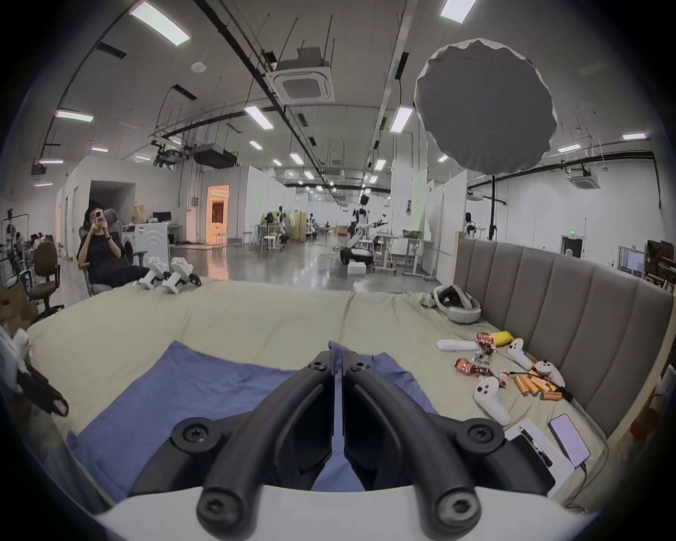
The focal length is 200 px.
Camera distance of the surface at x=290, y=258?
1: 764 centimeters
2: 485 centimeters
2
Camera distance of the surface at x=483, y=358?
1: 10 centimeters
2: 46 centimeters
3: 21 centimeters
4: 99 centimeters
2
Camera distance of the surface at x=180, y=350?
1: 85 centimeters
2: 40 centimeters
2
